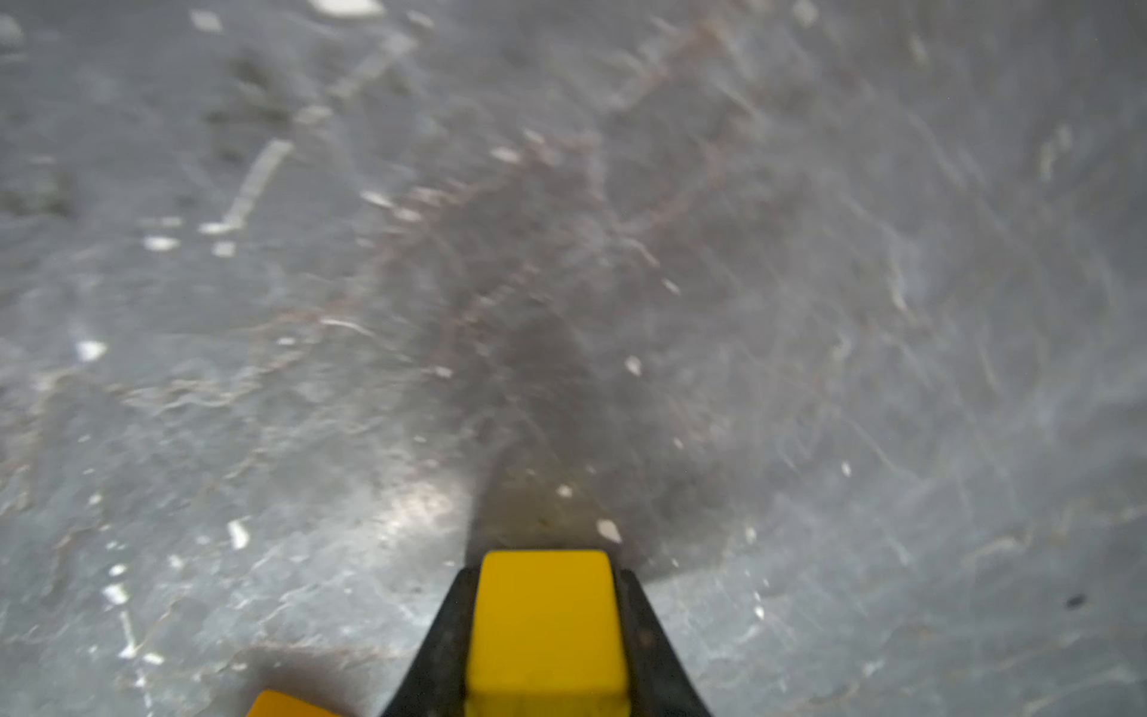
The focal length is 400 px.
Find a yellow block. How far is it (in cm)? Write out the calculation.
Pixel: (547, 653)
Edges: (472, 633), (620, 633)
Apparent span = 620 − 472 = 148 px
Physical span ≈ 2.8 cm
Distance = focal length × physical span / apparent span = 400 × 2.8 / 148 = 7.6 cm
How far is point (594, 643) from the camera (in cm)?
7.4
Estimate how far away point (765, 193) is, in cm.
7.2
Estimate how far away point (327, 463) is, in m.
0.087
